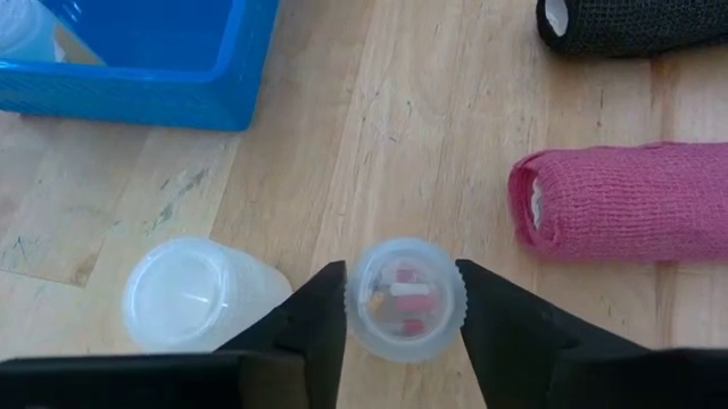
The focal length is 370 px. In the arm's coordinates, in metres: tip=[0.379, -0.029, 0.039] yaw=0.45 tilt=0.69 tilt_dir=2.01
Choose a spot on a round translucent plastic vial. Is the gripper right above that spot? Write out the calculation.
Round translucent plastic vial: pixel (405, 298)
Spot straight below the gripper: (401, 272)
Offset right in the picture ~ 0.000 m
Offset up in the picture ~ -0.009 m
Picture right, in the arm's axes = (cos(yaw), sin(yaw)) = (cos(0.45), sin(0.45)) = (0.900, 0.435)
Picture up, in the arm's axes = (-sin(yaw), cos(yaw)) = (-0.435, 0.900)
Move = offset right * picture right + offset up * picture up = 0.000 * (0.900, 0.435) + (-0.009) * (-0.435, 0.900) = (0.004, -0.008) m
Target = tip + move = (0.379, -0.029) + (0.004, -0.008) = (0.383, -0.037) m
Length of the move = sqrt(0.004**2 + (-0.008)**2) = 0.009 m
Lined up (within 0.02 m)? 0.009 < 0.02, so yes
